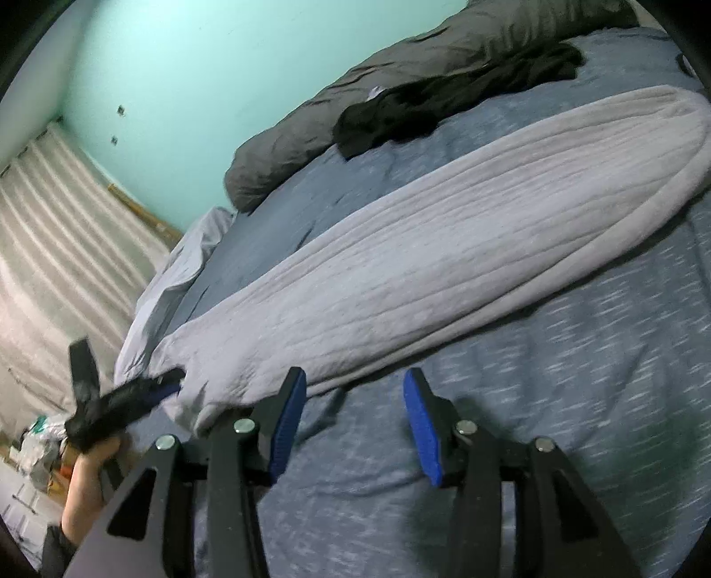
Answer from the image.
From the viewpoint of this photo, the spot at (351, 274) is 23.4 centimeters away.
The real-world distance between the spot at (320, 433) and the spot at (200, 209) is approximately 180.6 centimeters.
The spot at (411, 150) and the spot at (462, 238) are 30.3 centimeters apart.
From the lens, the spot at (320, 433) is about 19.2 centimeters away.
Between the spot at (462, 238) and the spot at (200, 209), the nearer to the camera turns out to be the spot at (462, 238).
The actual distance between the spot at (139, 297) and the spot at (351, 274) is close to 189.1 centimeters.
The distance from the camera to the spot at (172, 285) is 96.9 centimeters.
